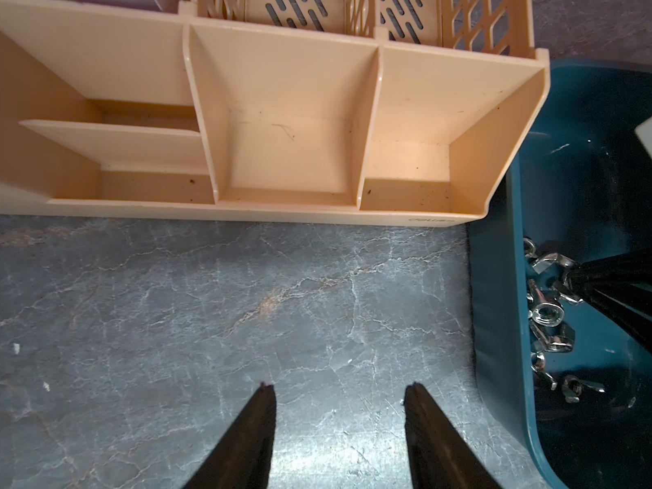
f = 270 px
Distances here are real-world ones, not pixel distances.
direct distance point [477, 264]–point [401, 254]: 56 mm
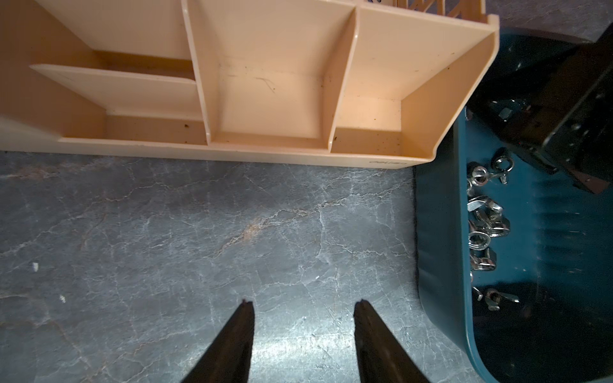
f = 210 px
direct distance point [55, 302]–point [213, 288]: 111 mm
